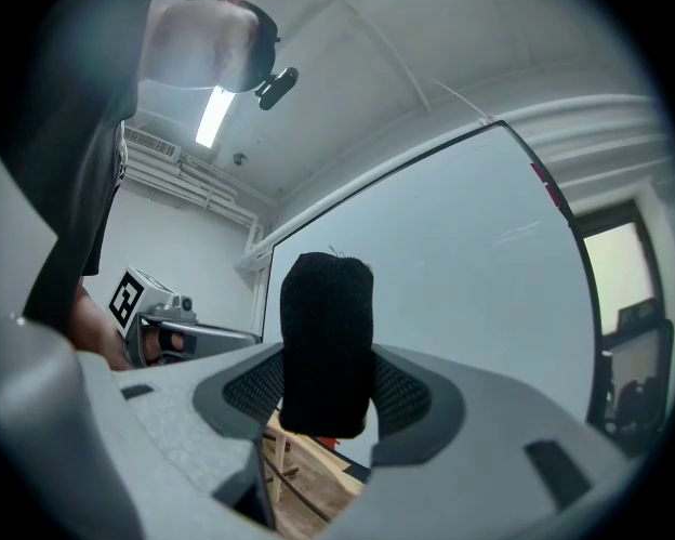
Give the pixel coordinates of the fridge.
Fridge not found

Estimate how far from the lens the surface at (307, 228) is. Use inches.
31.2

Please tell me the depth of the surface at (348, 317) as seen from the camera. Use inches.
3.7

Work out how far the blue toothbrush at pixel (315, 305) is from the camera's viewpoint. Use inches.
Not found

Locate a whiteboard with one point.
(465, 262)

